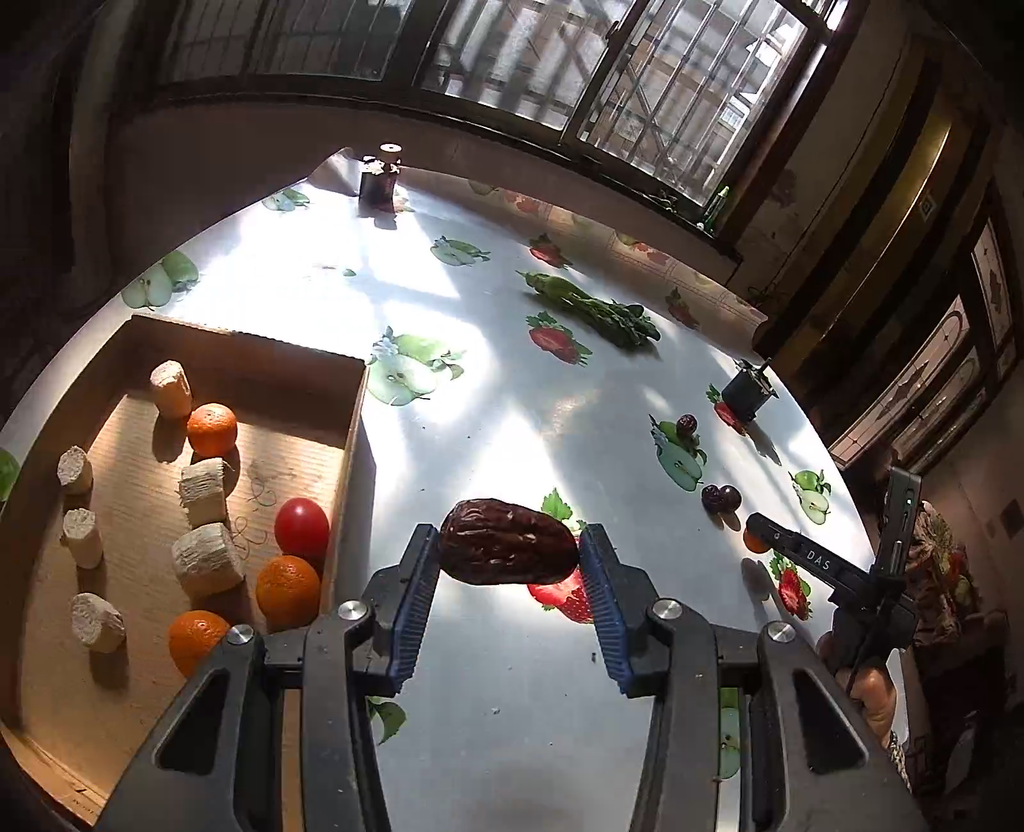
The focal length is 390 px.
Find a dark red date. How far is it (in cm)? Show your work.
Location: (492, 541)
Endpoints: (440, 541), (575, 541)
Size in the image = 575 - 440 = 135 px
Physical size ≈ 4.0 cm
Depth = focal length × physical size / size in the image = 390 × 4.0 / 135 = 11.6 cm
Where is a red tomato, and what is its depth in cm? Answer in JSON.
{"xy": [300, 524], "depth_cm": 16.2}
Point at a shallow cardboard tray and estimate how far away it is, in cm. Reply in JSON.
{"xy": [240, 371], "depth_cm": 21.5}
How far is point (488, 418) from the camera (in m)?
0.292
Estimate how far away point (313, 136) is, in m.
0.883
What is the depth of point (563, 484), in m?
0.278
